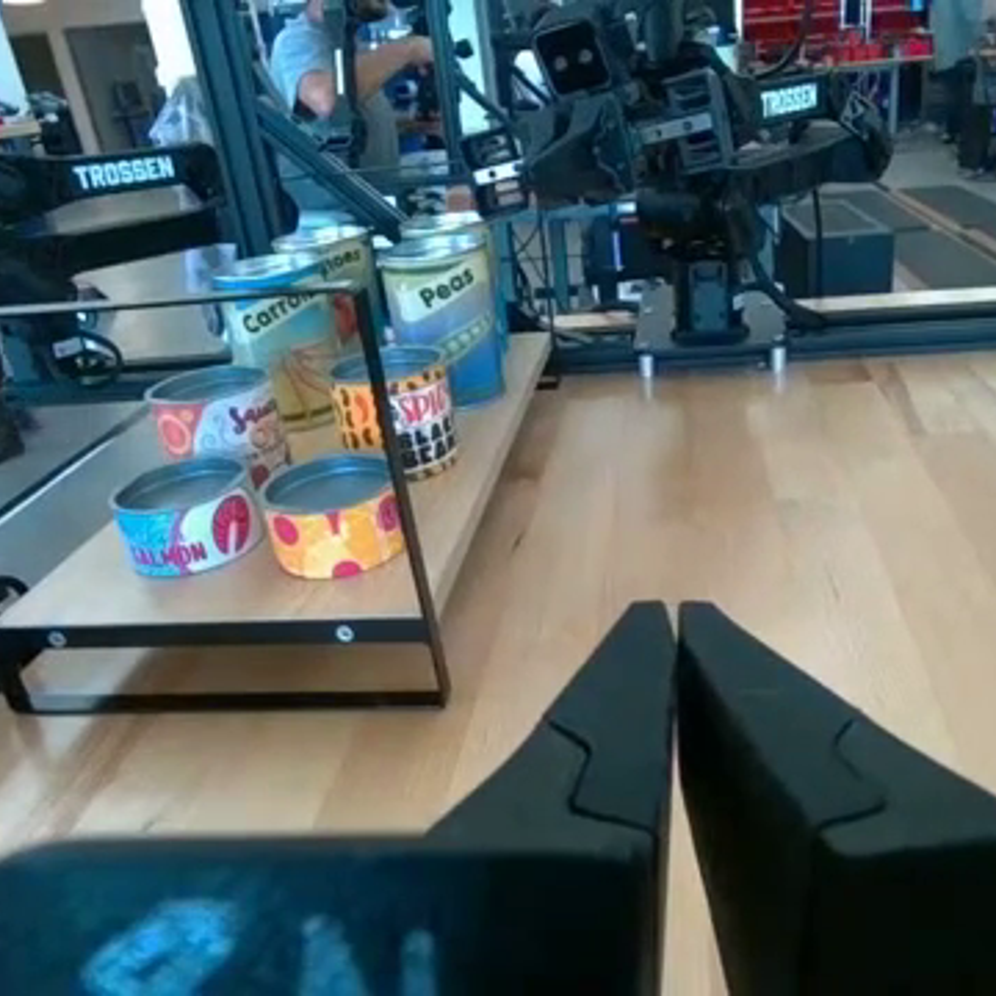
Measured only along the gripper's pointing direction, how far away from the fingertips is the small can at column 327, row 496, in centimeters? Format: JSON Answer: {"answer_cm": 27.9}
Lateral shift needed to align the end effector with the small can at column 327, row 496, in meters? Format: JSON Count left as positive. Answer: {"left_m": 0.133}
